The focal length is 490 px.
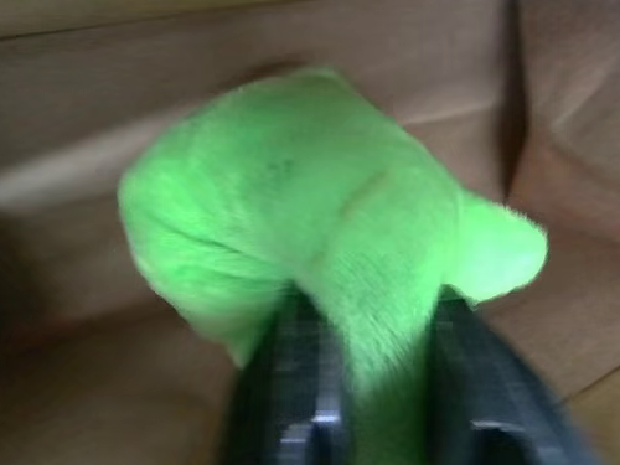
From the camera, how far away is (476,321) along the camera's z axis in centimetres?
7.2

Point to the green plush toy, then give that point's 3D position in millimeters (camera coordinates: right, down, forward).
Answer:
(308, 200), at (0, -5, 80)

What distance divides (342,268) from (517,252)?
5.3 cm

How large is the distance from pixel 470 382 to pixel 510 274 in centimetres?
4.9

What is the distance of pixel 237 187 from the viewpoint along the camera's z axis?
0.302ft

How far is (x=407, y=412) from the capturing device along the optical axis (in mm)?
72

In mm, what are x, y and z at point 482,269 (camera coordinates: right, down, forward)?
(36, 8, 99)

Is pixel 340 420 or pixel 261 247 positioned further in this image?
pixel 261 247

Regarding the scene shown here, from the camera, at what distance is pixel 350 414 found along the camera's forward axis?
68 millimetres

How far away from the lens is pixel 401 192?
3.08 inches

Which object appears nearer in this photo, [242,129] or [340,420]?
[340,420]

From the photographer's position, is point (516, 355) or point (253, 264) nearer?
point (516, 355)

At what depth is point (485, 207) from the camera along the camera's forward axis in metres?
0.105

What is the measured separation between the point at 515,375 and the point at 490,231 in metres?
0.042

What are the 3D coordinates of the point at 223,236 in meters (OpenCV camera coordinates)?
(-0.017, 0.001, 0.095)

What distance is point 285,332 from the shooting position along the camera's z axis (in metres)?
0.070

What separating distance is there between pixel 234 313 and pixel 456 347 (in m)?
0.048

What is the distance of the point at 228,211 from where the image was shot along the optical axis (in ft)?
0.304
